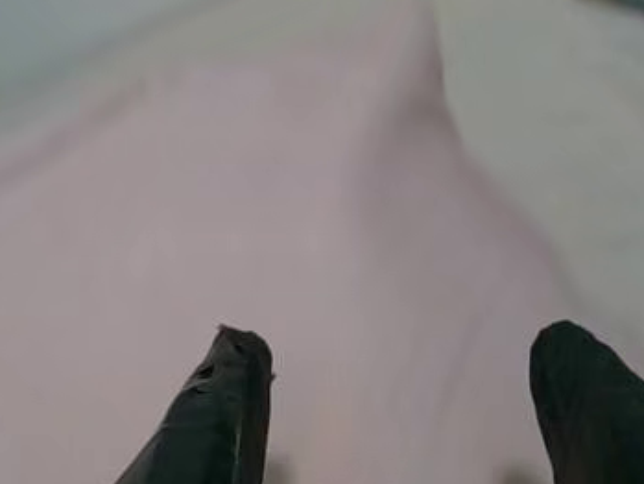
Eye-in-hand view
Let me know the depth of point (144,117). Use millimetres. 270 mm
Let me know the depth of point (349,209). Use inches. 8.4 in
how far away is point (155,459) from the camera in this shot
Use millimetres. 75 mm
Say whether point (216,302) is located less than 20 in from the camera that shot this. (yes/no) Yes
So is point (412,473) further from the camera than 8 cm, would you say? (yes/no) Yes
